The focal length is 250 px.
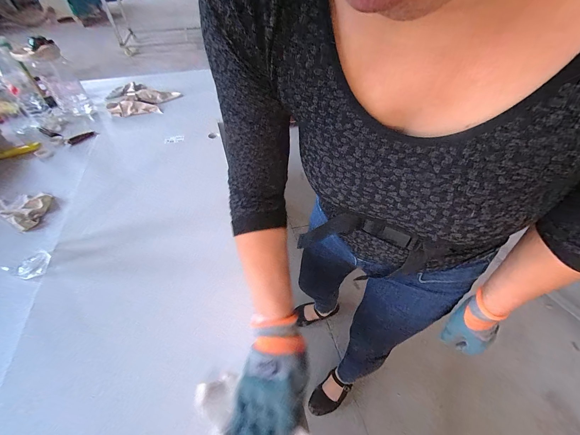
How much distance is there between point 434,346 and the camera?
47.87 inches

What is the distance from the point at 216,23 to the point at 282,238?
0.886 ft

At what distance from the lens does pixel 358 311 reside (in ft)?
2.520

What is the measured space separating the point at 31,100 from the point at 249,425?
1.148m

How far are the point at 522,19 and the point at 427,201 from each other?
5.15 inches

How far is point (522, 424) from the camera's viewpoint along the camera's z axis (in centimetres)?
108.5

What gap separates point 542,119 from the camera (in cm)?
15.1

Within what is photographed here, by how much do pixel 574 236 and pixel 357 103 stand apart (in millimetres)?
305

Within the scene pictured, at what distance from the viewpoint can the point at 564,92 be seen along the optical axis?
14.0 centimetres

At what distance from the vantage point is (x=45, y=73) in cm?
83.7

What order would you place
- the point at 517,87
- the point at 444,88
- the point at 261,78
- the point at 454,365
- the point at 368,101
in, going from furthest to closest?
the point at 454,365, the point at 261,78, the point at 368,101, the point at 444,88, the point at 517,87

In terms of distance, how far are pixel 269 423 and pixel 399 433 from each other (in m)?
0.987

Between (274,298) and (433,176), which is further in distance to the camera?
(274,298)

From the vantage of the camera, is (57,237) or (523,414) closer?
(57,237)

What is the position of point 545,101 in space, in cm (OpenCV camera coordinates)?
(14.9, -6.8, 14.6)

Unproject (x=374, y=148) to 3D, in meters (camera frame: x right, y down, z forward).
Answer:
(0.075, -0.062, 0.224)

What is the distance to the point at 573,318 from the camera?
1258 millimetres

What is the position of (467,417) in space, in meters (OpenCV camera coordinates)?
(0.765, 0.860, 1.083)

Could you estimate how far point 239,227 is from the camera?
0.385 meters

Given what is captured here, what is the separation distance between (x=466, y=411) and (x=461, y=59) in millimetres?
1482

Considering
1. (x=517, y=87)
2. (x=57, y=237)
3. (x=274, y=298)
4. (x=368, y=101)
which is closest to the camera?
(x=517, y=87)

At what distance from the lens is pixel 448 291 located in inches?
18.74

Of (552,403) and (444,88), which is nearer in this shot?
(444,88)
